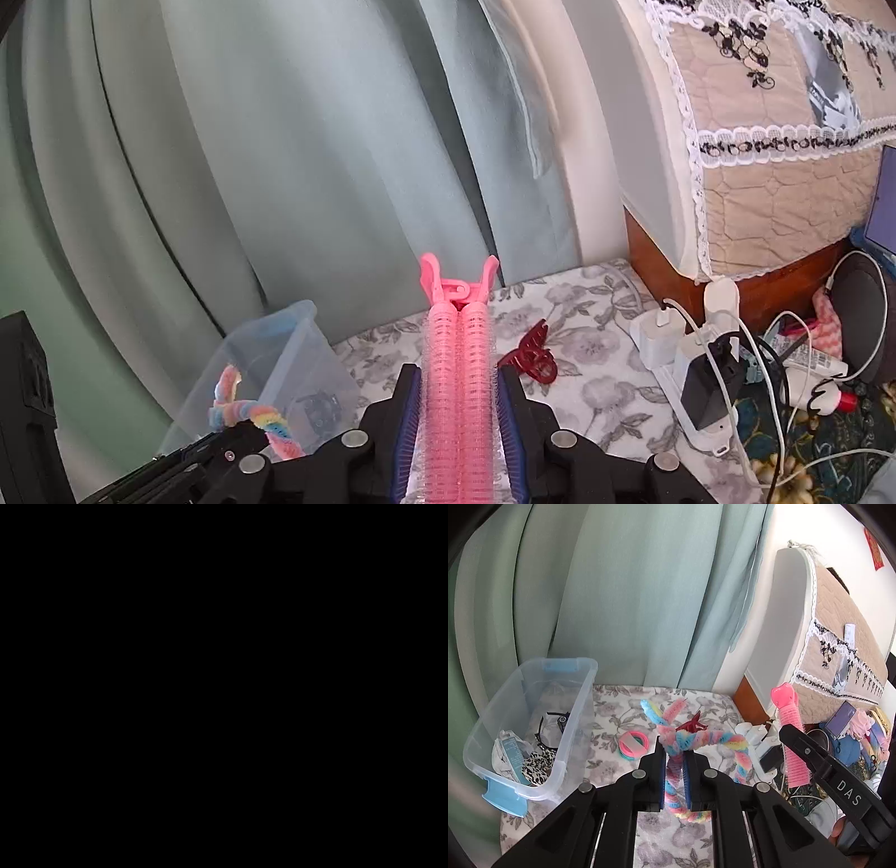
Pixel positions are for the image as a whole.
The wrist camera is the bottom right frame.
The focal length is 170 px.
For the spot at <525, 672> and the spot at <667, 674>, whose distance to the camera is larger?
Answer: The spot at <667, 674>.
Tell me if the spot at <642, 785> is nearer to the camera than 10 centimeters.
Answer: Yep.
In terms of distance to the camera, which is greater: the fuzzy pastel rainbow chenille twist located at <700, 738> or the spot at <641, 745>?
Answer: The spot at <641, 745>.
